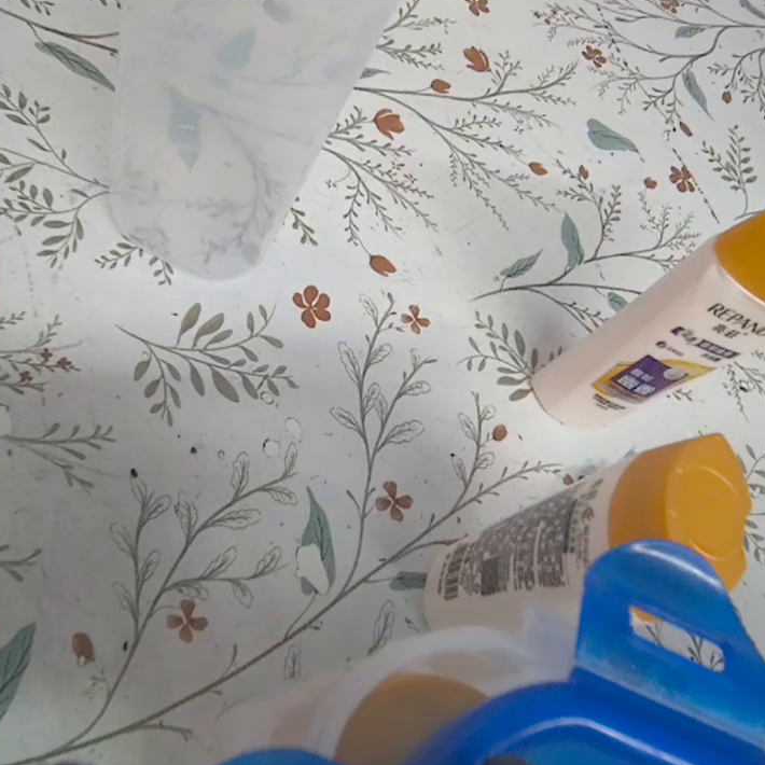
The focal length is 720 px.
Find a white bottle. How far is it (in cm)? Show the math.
Pixel: (752, 287)
Endpoints: (673, 267), (726, 363)
Span in pixels = √((726 − 673)² + (363 − 267)²) = 110 px
True span ≈ 3.6 cm
Depth = focal length × true span ÷ span in pixels = 720 × 3.6 ÷ 110 = 23.6 cm
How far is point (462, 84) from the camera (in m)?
0.36
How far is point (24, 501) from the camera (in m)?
0.23
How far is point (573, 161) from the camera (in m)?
0.36
